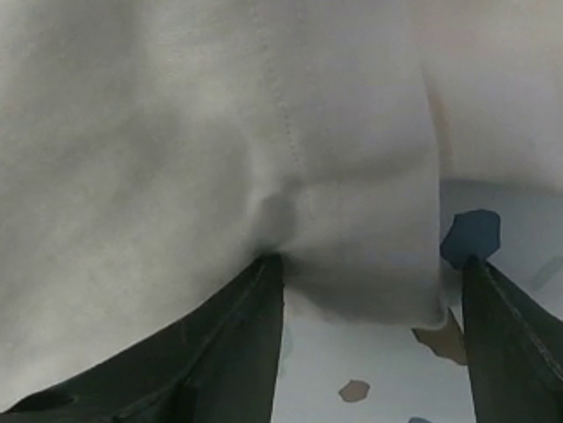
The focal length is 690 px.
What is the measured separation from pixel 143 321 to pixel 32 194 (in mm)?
37

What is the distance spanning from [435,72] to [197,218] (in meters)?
0.055

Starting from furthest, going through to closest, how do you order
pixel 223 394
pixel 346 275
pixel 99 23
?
pixel 346 275
pixel 99 23
pixel 223 394

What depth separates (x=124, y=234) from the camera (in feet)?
0.466

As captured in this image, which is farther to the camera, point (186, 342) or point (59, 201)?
point (59, 201)

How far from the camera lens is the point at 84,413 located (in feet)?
0.231

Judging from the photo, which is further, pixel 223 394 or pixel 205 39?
pixel 205 39

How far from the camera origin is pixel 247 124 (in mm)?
126

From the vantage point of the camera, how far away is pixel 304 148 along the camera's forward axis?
0.413 ft

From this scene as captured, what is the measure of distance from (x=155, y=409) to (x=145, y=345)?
2.8cm

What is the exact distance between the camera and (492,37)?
12.3cm

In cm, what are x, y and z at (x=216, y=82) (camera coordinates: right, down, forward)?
(-1.1, -2.3, 12.2)

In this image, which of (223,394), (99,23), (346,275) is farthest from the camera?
(346,275)

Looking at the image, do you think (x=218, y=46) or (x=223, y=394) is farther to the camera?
(x=218, y=46)

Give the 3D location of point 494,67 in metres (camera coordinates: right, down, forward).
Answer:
(0.040, -0.027, 0.124)

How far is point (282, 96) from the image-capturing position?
12.0 cm

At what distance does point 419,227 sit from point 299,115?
0.033 metres

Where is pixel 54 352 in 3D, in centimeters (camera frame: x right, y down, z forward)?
(-4.9, 3.1, 15.8)

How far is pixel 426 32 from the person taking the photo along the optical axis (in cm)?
12.4

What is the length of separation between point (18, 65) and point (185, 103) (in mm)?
28

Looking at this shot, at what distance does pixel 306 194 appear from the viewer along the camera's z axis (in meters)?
0.132

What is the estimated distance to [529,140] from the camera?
127 mm
